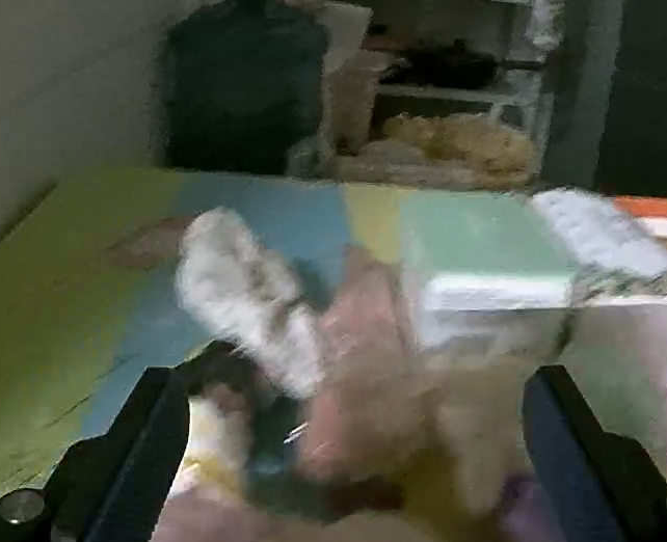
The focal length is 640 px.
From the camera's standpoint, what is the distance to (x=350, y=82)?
1.469 meters

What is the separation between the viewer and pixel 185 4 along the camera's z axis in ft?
3.603

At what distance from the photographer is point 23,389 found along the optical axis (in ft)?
0.888

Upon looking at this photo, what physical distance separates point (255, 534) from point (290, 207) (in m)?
0.333

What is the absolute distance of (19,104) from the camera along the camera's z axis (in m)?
0.450

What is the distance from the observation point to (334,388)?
221mm

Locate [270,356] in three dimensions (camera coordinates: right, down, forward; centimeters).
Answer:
(-2.4, 3.3, 24.1)

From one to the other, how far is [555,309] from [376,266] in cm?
9.8

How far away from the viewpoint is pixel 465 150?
136.6 centimetres

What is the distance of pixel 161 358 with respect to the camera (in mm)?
304

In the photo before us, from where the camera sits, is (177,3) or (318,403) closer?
(318,403)

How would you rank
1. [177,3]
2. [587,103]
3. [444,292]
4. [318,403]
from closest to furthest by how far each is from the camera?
1. [318,403]
2. [444,292]
3. [177,3]
4. [587,103]

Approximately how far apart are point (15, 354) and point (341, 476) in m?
0.181

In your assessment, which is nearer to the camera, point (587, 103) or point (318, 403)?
point (318, 403)

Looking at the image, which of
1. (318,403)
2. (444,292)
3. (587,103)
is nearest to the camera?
(318,403)

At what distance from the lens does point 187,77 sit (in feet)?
3.319

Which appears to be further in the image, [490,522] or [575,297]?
[575,297]

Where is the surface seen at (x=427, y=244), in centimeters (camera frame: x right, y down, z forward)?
(4.2, -1.2, 28.4)

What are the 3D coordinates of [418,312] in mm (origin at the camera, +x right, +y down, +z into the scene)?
(36, 18, 275)

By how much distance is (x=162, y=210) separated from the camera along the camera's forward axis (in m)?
0.462

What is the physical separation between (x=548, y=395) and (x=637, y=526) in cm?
3.4

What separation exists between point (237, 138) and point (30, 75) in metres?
0.604

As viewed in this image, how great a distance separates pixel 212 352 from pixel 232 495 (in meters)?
0.067
